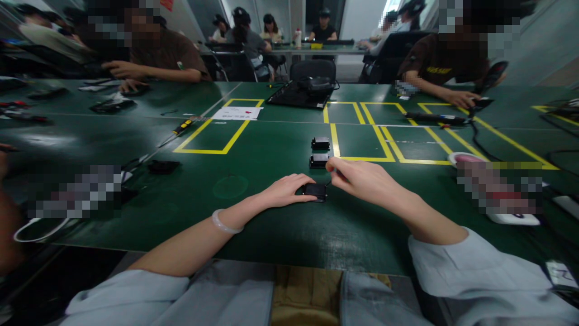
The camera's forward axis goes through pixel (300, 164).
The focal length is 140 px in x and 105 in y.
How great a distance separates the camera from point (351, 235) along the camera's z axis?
28.9cm

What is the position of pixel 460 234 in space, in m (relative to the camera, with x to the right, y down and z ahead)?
(0.213, 0.123, 0.191)

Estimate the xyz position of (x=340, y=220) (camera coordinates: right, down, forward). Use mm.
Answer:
(86, 162, 313)

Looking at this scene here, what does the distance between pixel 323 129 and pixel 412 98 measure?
0.654 metres

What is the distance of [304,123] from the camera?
24.89 inches

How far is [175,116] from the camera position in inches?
27.55

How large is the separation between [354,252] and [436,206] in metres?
0.243

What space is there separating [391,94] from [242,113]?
3.210ft

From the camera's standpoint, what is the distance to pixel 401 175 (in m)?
0.414

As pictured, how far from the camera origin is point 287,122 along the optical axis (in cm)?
63.5

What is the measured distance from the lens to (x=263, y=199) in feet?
0.940

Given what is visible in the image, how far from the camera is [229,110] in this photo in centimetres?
72.4

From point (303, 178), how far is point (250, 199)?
13.0 centimetres

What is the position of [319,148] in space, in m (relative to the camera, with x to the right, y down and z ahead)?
(0.066, -0.077, 0.496)

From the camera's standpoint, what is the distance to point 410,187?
0.381 meters

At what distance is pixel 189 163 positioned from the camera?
0.455 meters

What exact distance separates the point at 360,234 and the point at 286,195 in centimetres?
18.2
